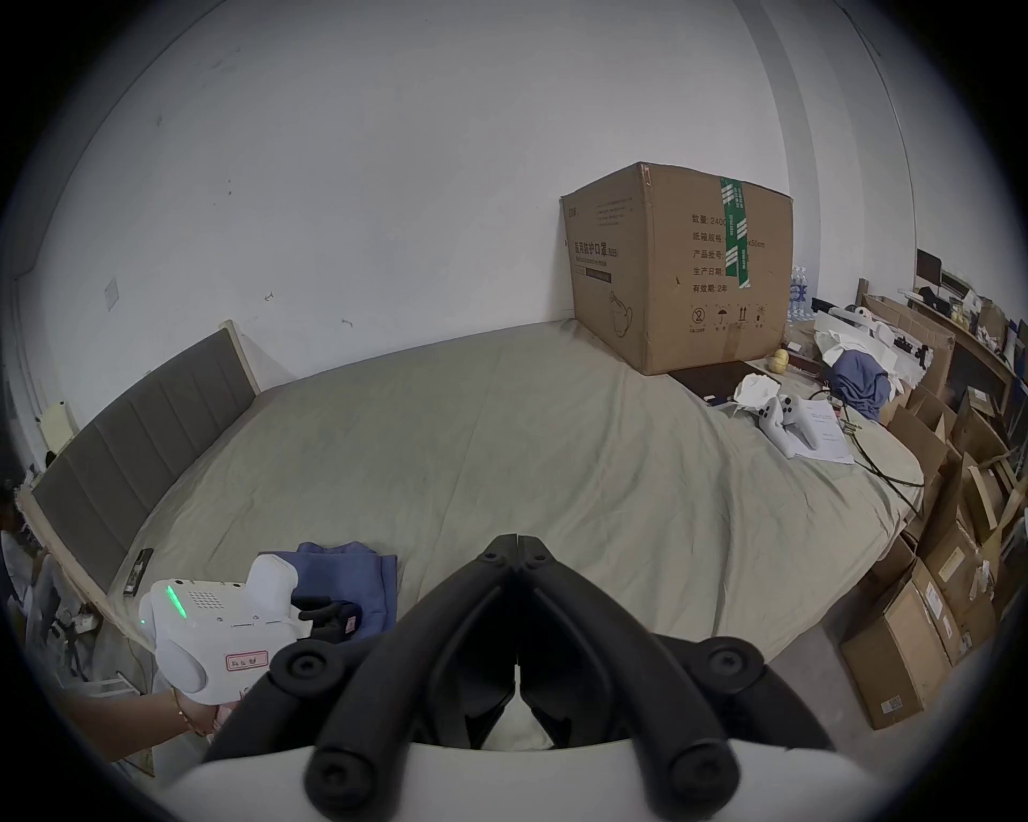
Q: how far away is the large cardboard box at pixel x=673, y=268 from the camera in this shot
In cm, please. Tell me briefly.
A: Around 56.4 centimetres.
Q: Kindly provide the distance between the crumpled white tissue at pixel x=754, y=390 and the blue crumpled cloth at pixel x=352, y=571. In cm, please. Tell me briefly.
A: Estimated: 76.1 centimetres.
